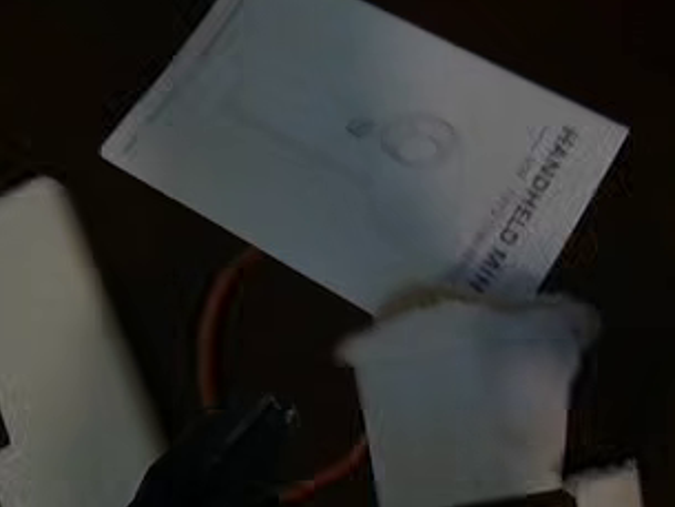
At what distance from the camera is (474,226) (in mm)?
187

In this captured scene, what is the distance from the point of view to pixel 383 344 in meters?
0.171

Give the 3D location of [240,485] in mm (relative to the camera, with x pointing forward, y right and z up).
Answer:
(89, -9, -23)

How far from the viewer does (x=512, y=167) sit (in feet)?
0.622

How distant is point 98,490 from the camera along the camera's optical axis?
6.96 inches

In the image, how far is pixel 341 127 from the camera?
0.201 meters

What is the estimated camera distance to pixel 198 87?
0.210m

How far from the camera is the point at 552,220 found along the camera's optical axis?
0.602 feet

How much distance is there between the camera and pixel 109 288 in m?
0.195

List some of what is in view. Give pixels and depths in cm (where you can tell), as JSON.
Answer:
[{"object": "white printed card", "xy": [366, 138], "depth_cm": 19.9}, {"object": "thin orange band", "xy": [211, 330]}, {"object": "small white crumpled scrap", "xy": [468, 404]}]

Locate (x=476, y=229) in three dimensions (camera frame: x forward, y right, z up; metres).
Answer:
(0.186, 0.029, 0.005)
